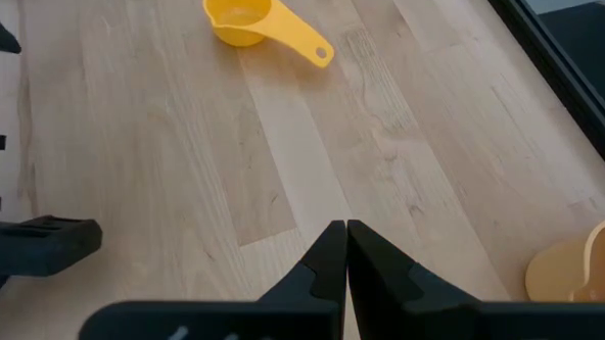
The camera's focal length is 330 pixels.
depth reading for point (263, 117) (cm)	30.2
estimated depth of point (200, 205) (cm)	26.6
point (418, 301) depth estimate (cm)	5.6
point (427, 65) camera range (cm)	33.7
